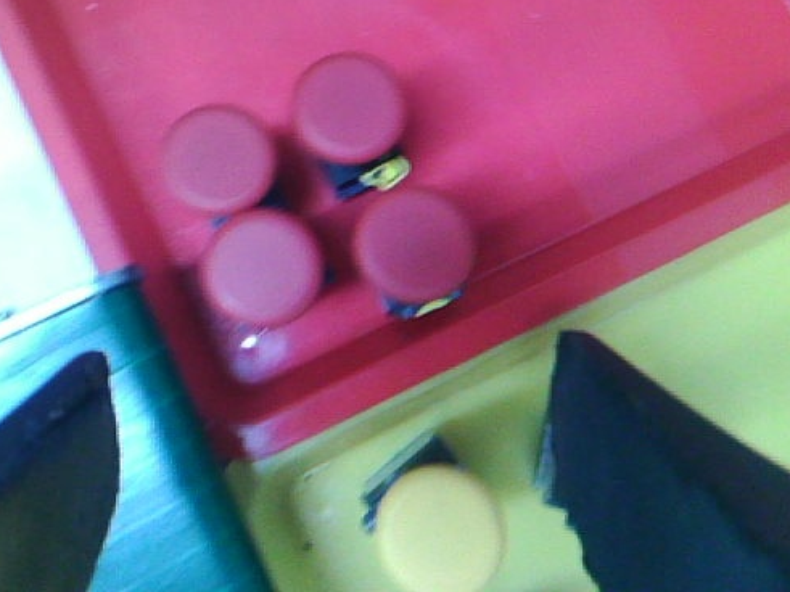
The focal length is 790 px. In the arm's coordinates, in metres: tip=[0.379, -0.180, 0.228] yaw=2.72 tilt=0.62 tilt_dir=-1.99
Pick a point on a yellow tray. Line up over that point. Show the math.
Yellow tray: pixel (718, 320)
Going straight down, the gripper lands at: (343, 401)
Gap right in the picture ≈ 0.149 m
Gap up in the picture ≈ 0.029 m
Picture right, in the arm's axes = (cos(yaw), sin(yaw)) = (cos(2.72), sin(2.72)) = (-0.912, 0.409)
Picture up, in the arm's axes = (-sin(yaw), cos(yaw)) = (-0.409, -0.912)
Move = gap right × picture right + gap up × picture up = 0.149 × (-0.912, 0.409) + 0.029 × (-0.409, -0.912) = (-0.148, 0.034) m
Goal = tip + move = (0.379, -0.180) + (-0.148, 0.034) = (0.231, -0.146) m
Length of the move = √((-0.148)² + 0.034²) = 0.152 m
Already lined up (within 0.02 m)? 0.152 ≥ 0.02, so no
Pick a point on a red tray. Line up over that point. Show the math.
Red tray: pixel (586, 28)
Going straight down, the gripper lands at: (343, 401)
Gap right in the picture ≈ 0.106 m
Gap up in the picture ≈ 0.152 m
Picture right, in the arm's axes = (cos(yaw), sin(yaw)) = (cos(2.72), sin(2.72)) = (-0.912, 0.409)
Picture up, in the arm's axes = (-sin(yaw), cos(yaw)) = (-0.409, -0.912)
Move = gap right × picture right + gap up × picture up = 0.106 × (-0.912, 0.409) + 0.152 × (-0.409, -0.912) = (-0.159, -0.095) m
Goal = tip + move = (0.379, -0.180) + (-0.159, -0.095) = (0.220, -0.275) m
Length of the move = √((-0.159)² + (-0.095)²) = 0.185 m
Already lined up (within 0.02 m)? 0.185 ≥ 0.02, so no
